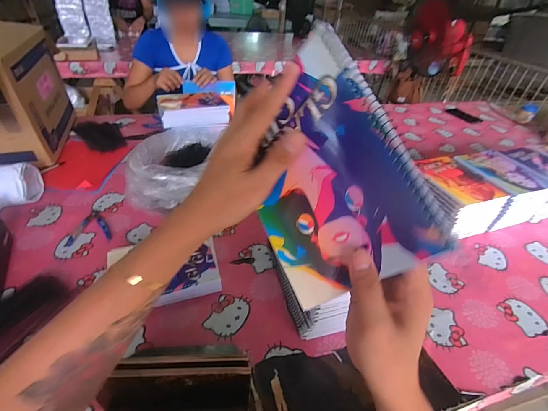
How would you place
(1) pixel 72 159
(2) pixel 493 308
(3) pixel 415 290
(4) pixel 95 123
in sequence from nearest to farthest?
(3) pixel 415 290 → (2) pixel 493 308 → (1) pixel 72 159 → (4) pixel 95 123

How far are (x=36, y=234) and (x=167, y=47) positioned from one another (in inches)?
37.80

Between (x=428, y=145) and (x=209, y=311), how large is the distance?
107.4cm

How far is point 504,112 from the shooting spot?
1569 mm

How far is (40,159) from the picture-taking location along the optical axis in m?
0.870

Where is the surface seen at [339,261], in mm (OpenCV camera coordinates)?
(56, 48, 253)

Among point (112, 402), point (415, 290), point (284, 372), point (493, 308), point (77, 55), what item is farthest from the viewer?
point (77, 55)

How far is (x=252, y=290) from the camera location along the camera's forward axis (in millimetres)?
593

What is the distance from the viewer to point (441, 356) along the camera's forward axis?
51.8cm

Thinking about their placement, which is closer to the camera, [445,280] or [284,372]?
[284,372]

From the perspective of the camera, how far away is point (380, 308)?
0.219m

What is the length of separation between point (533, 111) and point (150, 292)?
1.925 m

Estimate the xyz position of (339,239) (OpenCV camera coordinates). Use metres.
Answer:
(0.056, 0.029, 0.252)

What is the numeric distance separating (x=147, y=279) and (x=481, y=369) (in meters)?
0.571

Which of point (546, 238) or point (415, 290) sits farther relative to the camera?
point (546, 238)

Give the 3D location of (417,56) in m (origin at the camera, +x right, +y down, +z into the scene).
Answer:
(1.073, -1.117, 2.213)

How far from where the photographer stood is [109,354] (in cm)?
24.7

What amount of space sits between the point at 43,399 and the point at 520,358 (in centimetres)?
69.6

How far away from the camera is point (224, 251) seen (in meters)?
0.677

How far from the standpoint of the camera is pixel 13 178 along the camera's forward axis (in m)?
0.702

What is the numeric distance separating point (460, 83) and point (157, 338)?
234.9 cm

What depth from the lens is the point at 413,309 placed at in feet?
0.706

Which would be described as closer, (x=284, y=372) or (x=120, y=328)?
(x=120, y=328)
